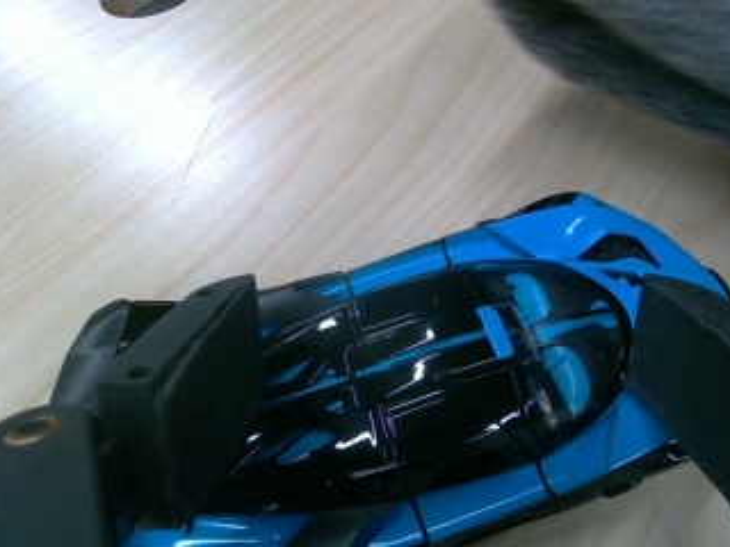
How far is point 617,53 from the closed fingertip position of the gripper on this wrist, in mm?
82

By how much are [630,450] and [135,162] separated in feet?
0.581

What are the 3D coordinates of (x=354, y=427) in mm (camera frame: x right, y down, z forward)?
(-2, 27, 88)

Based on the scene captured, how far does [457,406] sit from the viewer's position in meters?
0.089

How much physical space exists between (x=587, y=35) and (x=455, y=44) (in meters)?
0.078

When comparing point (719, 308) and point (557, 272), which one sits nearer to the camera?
point (719, 308)

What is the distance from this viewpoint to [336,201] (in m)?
0.162

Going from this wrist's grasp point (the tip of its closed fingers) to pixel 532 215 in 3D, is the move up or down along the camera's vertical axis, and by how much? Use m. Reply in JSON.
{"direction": "up", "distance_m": 0.021}

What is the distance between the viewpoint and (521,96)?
0.578 ft

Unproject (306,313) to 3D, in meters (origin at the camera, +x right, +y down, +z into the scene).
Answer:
(-0.010, 0.007, 0.092)

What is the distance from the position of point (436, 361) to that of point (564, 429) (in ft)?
0.090

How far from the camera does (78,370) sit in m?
0.087

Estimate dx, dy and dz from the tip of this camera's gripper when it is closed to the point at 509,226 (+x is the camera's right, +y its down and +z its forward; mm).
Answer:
(16, -18, 1)

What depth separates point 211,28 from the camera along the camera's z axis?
0.724 feet

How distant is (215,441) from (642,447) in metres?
0.072

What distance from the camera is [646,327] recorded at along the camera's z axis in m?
0.083

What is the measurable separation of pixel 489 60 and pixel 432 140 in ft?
0.155

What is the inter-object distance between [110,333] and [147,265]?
0.073 m

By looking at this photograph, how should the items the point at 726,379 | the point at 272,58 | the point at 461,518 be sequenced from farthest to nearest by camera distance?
the point at 272,58
the point at 461,518
the point at 726,379

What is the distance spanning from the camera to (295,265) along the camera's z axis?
0.495 ft

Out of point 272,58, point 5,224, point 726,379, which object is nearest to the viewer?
point 726,379

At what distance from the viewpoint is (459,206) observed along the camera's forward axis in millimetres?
154

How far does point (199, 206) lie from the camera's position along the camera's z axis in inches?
6.62

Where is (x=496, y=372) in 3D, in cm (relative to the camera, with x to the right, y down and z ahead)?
(2.4, 1.8, 9.0)

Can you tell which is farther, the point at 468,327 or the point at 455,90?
the point at 455,90

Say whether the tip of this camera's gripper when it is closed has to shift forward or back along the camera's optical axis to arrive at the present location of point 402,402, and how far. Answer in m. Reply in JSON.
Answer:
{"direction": "back", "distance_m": 0.024}

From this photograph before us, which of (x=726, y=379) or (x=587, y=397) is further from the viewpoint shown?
(x=587, y=397)
